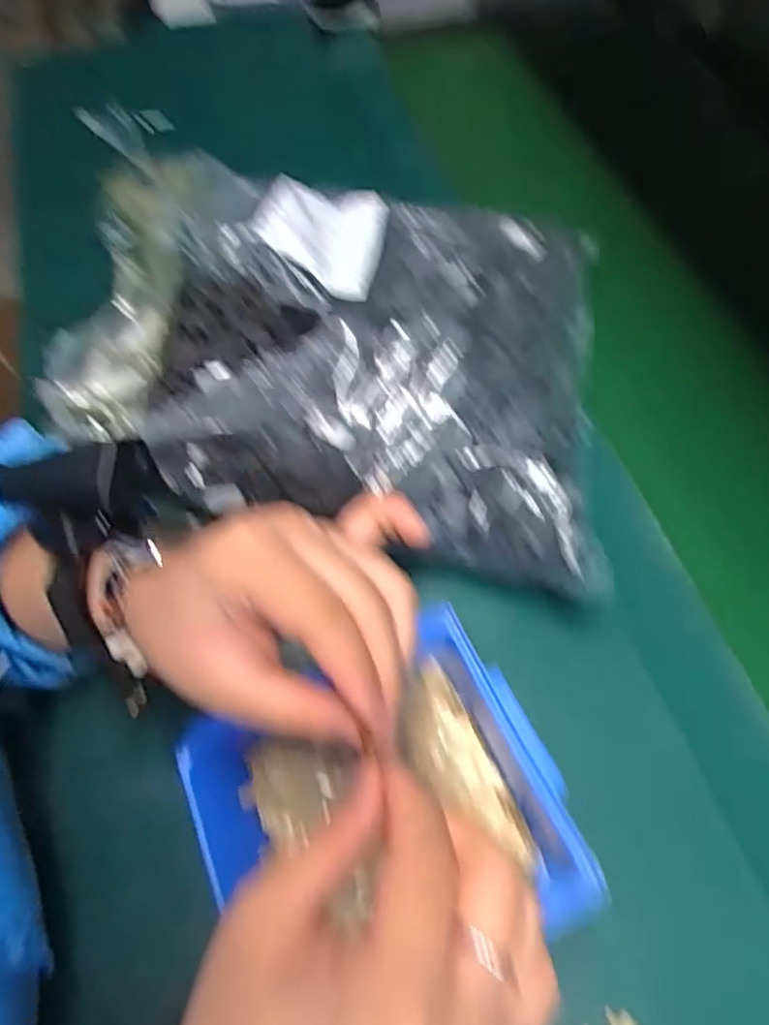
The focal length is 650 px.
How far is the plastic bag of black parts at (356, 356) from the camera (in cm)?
36.3
